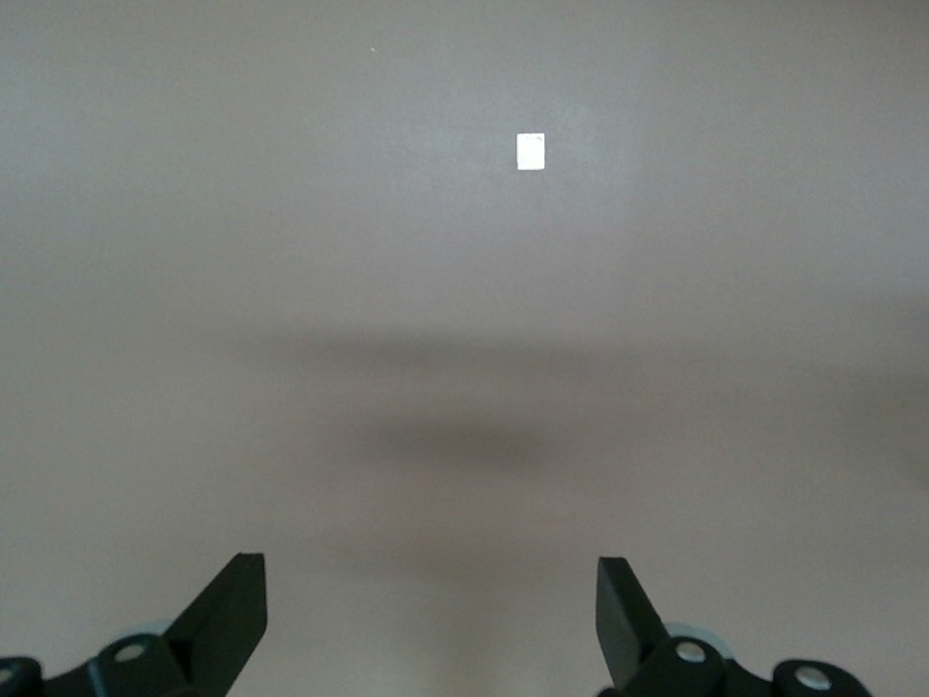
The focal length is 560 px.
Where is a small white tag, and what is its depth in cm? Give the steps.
Position in the image: (530, 151)
Edges: (530, 134), (530, 170)
Apparent span = 170 - 134 = 36 px
Actual span: about 3.1 cm
Depth = focal length * actual span / apparent span = 560 * 3.1 / 36 = 48.2 cm
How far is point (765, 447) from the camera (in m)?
0.555
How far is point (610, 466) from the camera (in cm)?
56.4
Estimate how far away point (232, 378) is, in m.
0.555
